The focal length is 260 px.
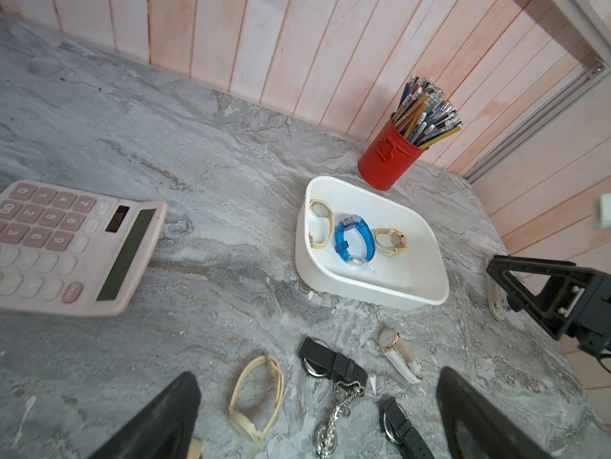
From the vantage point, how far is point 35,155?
0.30 metres

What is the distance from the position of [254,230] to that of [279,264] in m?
0.06

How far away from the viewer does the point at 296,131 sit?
522 millimetres

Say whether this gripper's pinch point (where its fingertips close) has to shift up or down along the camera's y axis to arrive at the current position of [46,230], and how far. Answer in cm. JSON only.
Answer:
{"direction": "up", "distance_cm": 5.2}

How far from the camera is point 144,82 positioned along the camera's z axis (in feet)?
1.38

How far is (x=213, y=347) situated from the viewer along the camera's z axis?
0.890 feet

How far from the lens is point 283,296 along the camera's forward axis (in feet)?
1.08

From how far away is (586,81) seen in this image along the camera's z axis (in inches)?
23.07

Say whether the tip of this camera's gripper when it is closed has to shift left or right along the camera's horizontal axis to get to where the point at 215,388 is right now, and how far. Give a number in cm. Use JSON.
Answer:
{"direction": "left", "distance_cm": 9.2}

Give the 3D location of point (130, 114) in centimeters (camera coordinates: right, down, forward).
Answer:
(-24.6, -15.1, 37.8)

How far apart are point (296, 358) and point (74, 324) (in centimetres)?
21.4

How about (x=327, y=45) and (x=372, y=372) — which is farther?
(x=327, y=45)

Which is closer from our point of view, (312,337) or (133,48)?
(312,337)

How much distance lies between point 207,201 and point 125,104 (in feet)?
0.60

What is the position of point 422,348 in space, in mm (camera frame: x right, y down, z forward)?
(177, 168, 376)

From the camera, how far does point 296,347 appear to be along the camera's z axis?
1.002 feet

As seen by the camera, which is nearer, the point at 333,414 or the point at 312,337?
the point at 333,414

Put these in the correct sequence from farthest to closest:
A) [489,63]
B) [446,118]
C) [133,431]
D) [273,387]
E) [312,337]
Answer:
[489,63] > [446,118] > [312,337] > [273,387] > [133,431]

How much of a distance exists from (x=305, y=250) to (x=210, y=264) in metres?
0.12

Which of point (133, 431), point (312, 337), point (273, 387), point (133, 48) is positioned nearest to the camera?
point (133, 431)

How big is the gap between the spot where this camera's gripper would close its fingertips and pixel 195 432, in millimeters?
208

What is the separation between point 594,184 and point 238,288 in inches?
31.88

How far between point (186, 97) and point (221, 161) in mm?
134

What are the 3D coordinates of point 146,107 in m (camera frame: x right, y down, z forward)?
(-0.235, -0.168, 0.396)

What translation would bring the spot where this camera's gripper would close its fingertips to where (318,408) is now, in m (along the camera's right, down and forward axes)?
(0.011, 0.133, 0.186)

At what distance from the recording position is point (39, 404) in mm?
205

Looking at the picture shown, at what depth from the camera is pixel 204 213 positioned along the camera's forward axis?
34.6cm
